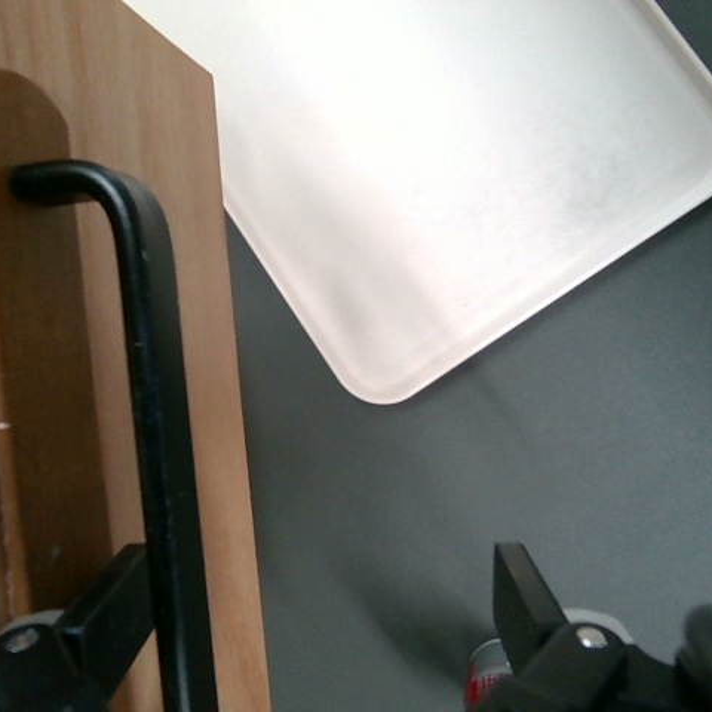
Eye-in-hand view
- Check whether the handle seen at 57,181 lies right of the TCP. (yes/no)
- No.
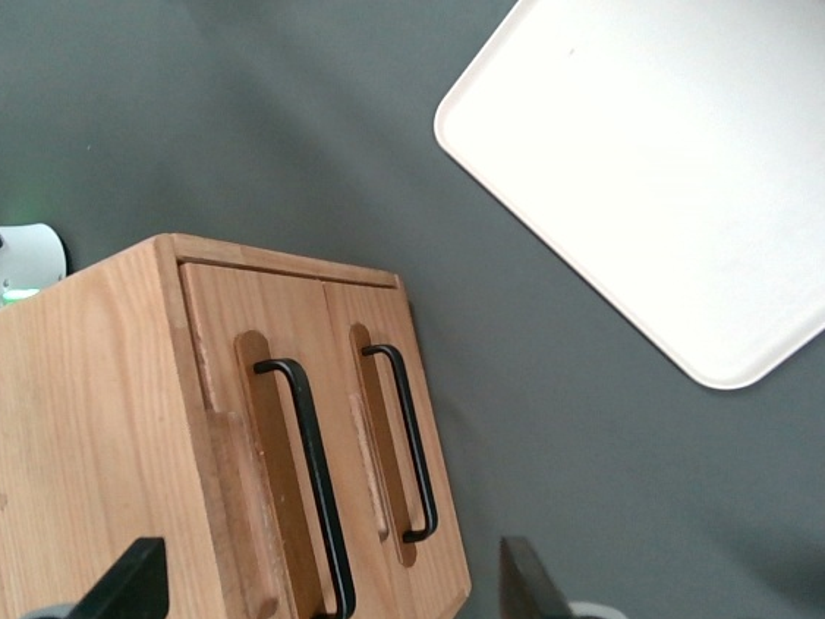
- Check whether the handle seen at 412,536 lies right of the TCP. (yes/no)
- Yes.
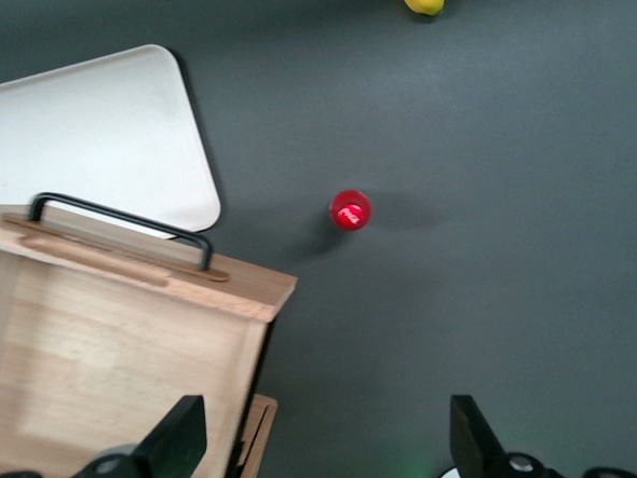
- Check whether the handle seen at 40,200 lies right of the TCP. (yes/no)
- No.
